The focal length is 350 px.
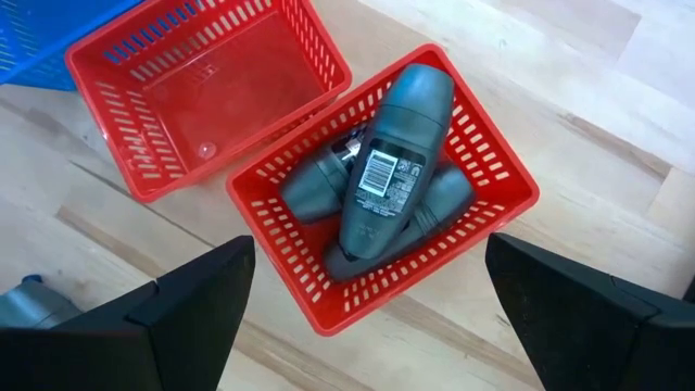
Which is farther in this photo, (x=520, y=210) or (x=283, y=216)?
(x=283, y=216)

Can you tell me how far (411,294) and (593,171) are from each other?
16.2cm

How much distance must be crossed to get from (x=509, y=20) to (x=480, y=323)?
0.228m

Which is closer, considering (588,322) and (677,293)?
(588,322)

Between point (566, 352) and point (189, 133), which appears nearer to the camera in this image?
point (566, 352)

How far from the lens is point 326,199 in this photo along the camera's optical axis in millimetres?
225

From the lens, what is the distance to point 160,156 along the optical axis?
252mm

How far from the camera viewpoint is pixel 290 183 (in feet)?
0.756

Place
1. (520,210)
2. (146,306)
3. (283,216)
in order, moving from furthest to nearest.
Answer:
1. (283,216)
2. (520,210)
3. (146,306)

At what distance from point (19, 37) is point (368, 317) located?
0.338 m

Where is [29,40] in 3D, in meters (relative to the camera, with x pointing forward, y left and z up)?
(0.276, 0.248, 0.122)

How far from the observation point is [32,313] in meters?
0.242

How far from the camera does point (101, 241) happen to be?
0.898 ft

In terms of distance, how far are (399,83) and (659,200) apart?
216 mm

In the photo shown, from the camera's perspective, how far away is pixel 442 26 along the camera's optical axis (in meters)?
0.269

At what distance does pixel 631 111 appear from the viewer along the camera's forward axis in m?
0.258

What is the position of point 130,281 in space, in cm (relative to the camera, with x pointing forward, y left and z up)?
(27.1, 16.6, -6.6)

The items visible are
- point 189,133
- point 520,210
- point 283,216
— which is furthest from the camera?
point 189,133

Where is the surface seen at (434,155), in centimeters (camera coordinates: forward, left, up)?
(19.7, -5.0, 2.2)

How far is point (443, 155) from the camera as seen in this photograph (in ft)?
0.847

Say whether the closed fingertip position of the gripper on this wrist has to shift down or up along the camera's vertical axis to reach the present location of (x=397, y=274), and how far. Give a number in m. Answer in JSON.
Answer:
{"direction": "down", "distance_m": 0.030}

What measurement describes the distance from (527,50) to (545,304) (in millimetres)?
245

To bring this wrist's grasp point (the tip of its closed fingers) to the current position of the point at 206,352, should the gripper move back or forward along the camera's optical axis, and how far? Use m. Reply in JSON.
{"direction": "back", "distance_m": 0.032}

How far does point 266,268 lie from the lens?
10.48 inches

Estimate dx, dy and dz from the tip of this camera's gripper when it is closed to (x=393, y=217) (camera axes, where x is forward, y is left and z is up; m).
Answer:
(0.088, -0.016, 0.007)

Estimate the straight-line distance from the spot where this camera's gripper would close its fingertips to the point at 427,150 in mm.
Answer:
100

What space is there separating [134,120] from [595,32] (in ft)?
1.126
